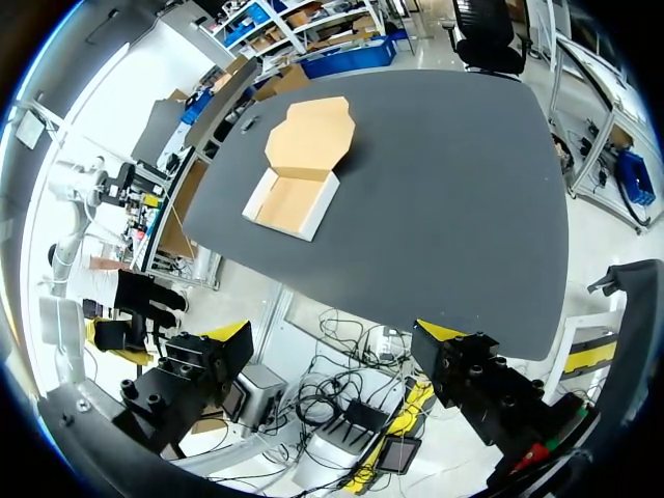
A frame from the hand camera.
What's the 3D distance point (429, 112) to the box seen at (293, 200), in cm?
38.4
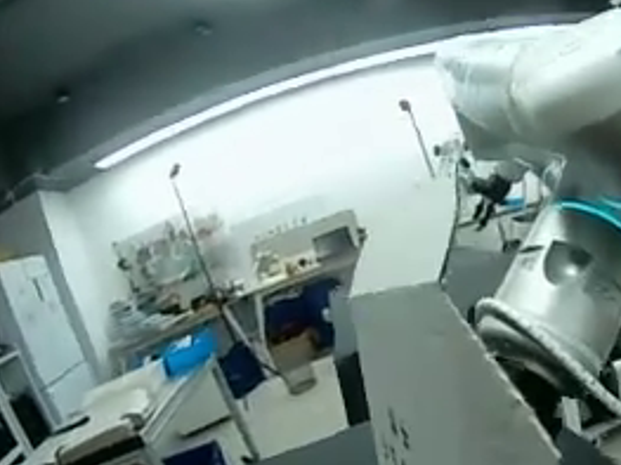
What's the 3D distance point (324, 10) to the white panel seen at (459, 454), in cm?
479.1
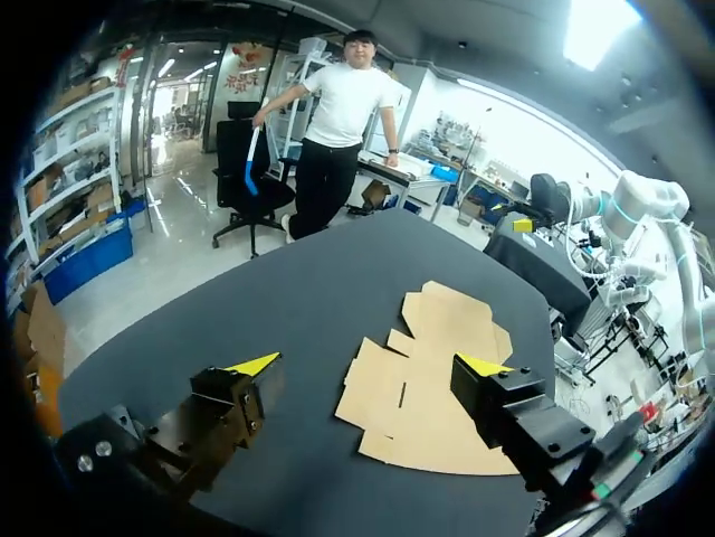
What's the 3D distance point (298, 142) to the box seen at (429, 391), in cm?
286.5
